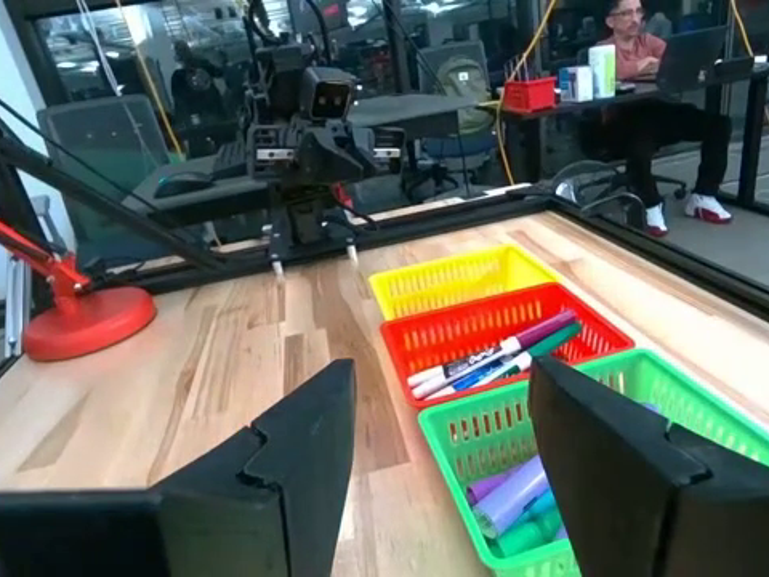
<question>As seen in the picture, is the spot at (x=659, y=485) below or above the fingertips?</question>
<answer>below</answer>
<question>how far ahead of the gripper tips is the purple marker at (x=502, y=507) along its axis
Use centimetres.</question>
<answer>10.6 centimetres</answer>
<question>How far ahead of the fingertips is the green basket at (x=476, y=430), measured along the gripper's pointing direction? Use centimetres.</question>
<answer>16.5 centimetres</answer>
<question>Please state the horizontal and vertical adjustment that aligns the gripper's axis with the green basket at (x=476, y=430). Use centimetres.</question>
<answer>right by 3.6 centimetres; down by 13.3 centimetres</answer>
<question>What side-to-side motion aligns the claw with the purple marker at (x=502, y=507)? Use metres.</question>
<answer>right by 0.041 metres</answer>
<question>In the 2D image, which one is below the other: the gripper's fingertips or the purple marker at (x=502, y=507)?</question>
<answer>the purple marker at (x=502, y=507)</answer>
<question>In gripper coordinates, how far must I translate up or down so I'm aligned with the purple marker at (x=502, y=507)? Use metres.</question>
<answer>down by 0.137 metres</answer>
